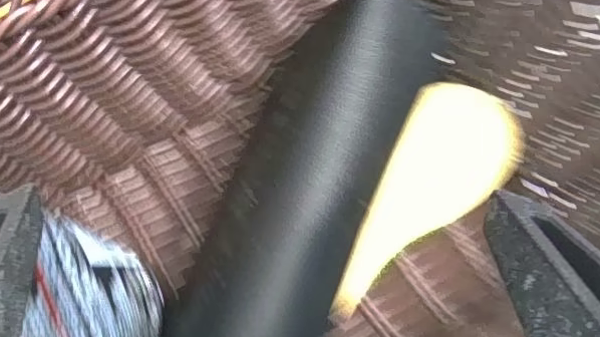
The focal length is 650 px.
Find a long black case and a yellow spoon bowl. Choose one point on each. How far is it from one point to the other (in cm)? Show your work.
Long black case: pixel (279, 248), depth ≈ 20.2 cm
Yellow spoon bowl: pixel (438, 157), depth ≈ 23.0 cm
Offset in the image plane ≈ 6.7 cm
Depth offset = 23.0 - 20.2 = 2.8 cm
Straight-line distance = √(offset in the image plane² + depth offset²) = √(6.7² + 2.8²) = 7.3 cm
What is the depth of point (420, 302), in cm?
25.5
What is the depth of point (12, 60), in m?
0.21
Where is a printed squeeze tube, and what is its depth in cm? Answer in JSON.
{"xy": [87, 307], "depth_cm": 19.1}
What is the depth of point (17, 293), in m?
0.16
